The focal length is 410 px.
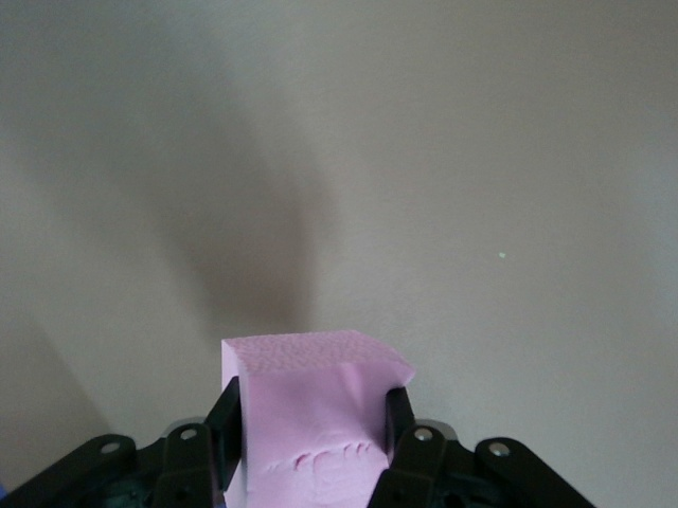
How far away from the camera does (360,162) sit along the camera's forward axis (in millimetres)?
233

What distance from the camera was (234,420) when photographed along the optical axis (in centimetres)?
13.4

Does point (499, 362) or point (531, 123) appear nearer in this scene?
point (531, 123)

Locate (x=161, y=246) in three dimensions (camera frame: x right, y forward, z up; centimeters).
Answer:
(-10.1, 22.9, 0.7)

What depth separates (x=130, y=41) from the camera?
205 millimetres

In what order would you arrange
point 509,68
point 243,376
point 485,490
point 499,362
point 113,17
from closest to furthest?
1. point 485,490
2. point 243,376
3. point 113,17
4. point 509,68
5. point 499,362

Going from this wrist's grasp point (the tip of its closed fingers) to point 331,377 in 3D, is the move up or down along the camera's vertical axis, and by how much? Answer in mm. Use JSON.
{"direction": "up", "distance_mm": 24}

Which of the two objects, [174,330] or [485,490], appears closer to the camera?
[485,490]

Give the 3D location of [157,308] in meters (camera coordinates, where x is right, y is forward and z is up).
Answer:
(-0.107, 0.237, -0.029)

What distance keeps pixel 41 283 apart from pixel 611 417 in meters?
0.384

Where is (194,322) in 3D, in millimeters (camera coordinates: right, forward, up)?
(-87, 241, -38)

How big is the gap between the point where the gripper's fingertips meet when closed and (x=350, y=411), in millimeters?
34

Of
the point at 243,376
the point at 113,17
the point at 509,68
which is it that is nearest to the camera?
the point at 243,376

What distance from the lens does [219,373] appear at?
25.0 centimetres

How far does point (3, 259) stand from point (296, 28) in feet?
0.657

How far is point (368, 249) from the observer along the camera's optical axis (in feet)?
0.804

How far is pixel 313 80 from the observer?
221 millimetres

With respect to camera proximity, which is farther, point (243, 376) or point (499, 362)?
point (499, 362)

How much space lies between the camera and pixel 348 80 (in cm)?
22.3

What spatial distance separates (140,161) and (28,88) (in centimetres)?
6.1

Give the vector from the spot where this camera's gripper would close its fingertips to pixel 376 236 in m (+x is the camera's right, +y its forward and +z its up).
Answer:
(0.031, 0.080, 0.075)

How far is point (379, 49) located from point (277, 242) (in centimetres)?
12.1

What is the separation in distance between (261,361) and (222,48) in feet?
0.544

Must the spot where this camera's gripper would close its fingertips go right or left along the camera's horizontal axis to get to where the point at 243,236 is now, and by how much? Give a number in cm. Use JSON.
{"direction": "left", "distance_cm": 4.6}

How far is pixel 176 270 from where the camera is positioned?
9.18 inches

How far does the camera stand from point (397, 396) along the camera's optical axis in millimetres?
142

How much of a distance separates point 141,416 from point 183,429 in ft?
0.527
